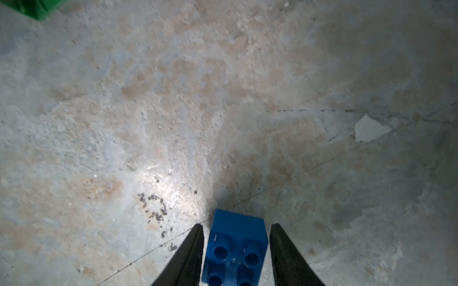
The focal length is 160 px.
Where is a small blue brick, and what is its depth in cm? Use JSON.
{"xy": [237, 239], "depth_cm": 8.5}
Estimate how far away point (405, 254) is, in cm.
10.7
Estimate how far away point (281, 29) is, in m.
0.090
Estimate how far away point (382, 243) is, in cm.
10.6
